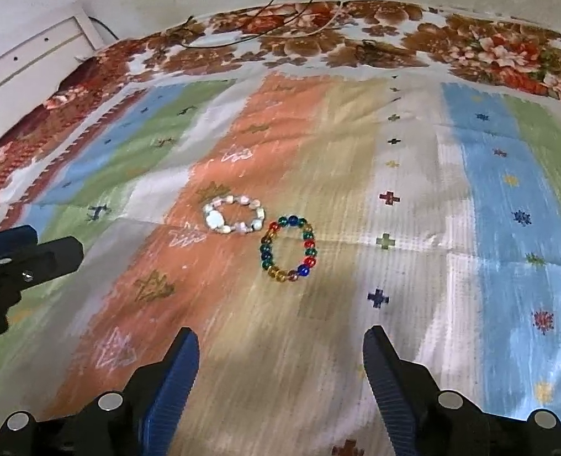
Tell me the distance from the viewpoint to the point at (390, 284). Answer: 9.8 inches from the camera.
Taking depth into account, what's the distance between the point at (4, 140) and the point at (206, 422)? Answer: It's about 35.7 inches.
Does the point at (291, 373) lie beyond 20 inches of the camera? Answer: No
